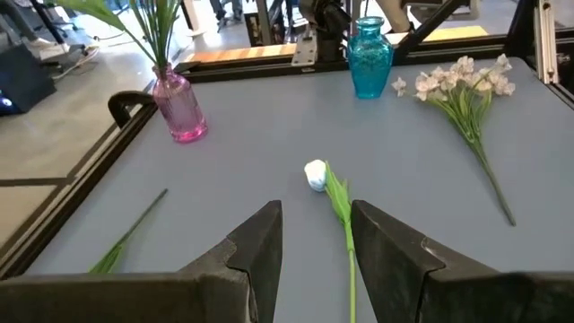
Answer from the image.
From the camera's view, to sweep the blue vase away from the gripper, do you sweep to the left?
No.

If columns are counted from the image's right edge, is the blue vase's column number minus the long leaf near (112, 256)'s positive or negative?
Negative.

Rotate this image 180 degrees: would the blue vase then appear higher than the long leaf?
No.

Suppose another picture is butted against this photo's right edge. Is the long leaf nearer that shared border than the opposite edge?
No.

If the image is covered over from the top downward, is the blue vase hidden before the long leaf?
Yes.

